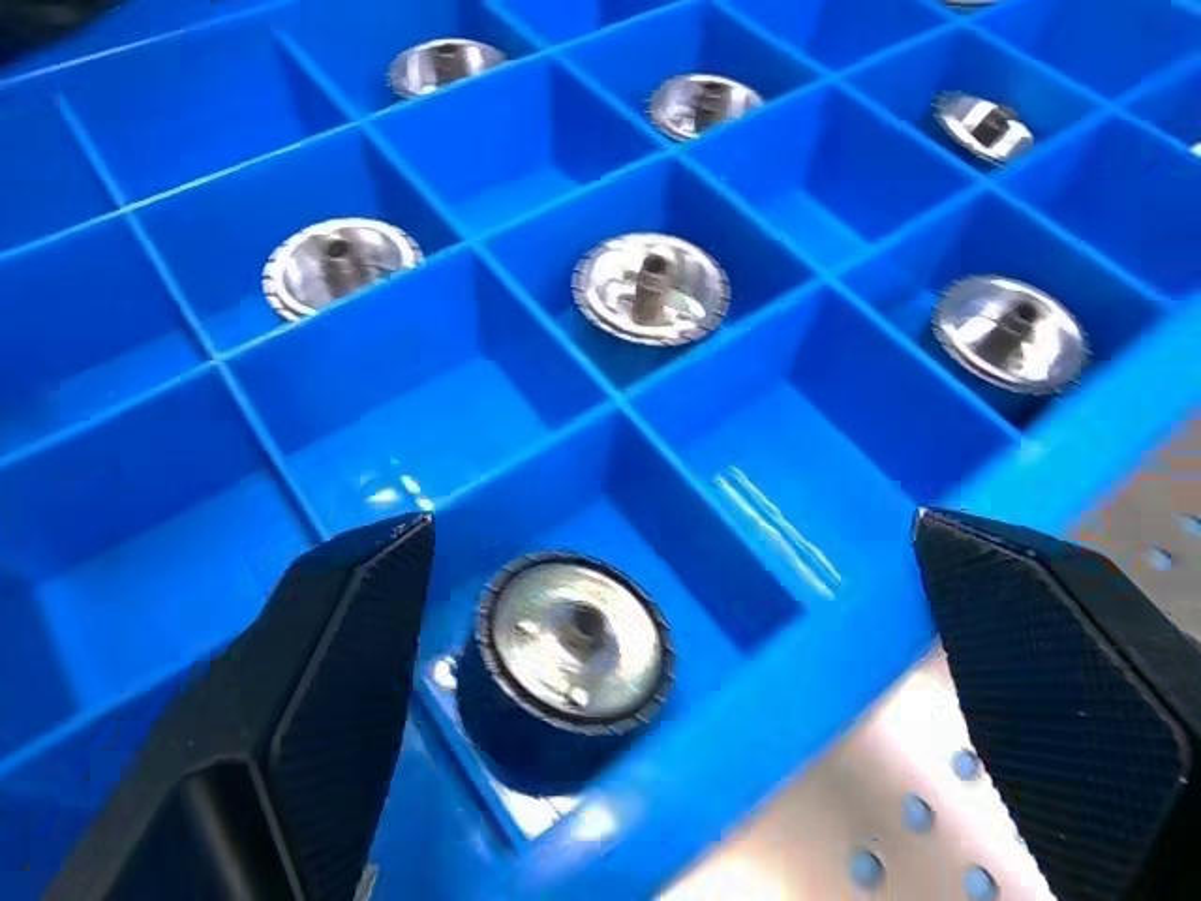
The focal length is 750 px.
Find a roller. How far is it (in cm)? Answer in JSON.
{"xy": [569, 650], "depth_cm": 11.9}
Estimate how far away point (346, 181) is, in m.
0.18
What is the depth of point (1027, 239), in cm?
17.0
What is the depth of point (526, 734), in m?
0.12
